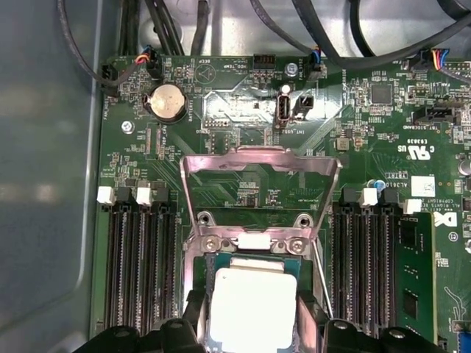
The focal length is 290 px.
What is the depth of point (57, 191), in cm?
13.7
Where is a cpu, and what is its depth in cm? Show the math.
Position in the image: (254, 308)
Endpoints: (210, 308), (294, 315)
Apparent size = √((294 - 210)² + (315 - 308)²) = 84 px
Real size ≈ 4.2 cm
Distance = focal length × real size / apparent size = 290 × 4.2 / 84 = 14.5 cm
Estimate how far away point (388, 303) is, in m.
0.154
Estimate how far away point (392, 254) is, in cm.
15.5
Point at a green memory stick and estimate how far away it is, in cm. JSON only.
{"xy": [415, 272], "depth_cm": 13.8}
